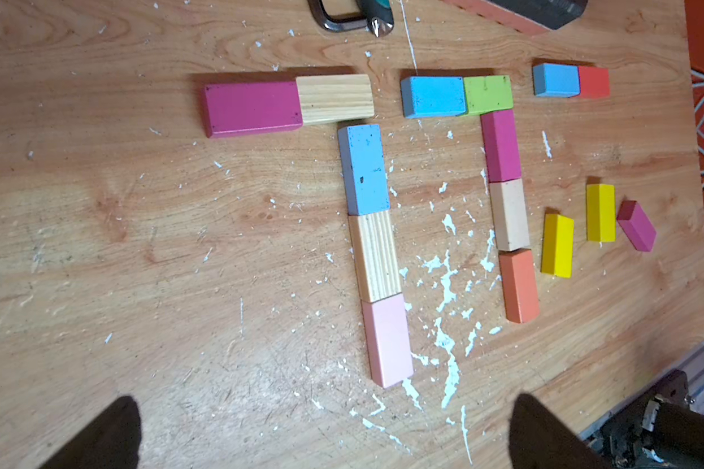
The forward offset of the blue block near (358, 138) from the gripper's fingertips along the tool axis is 0.199 m.
The forward offset of the yellow block near (557, 223) from the gripper's fingertips along the tool axis is 0.267 m.
The forward offset of the magenta block near (245, 108) from the gripper's fingertips along the tool axis is 0.170 m.
Judging by the wrist camera, the tool tip reaches alignment with the magenta block near (245, 108) by moving up.
Aiming the tool tip at the blue block near (358, 138) without moving forward requires 0.025 m to the right and 0.002 m up.
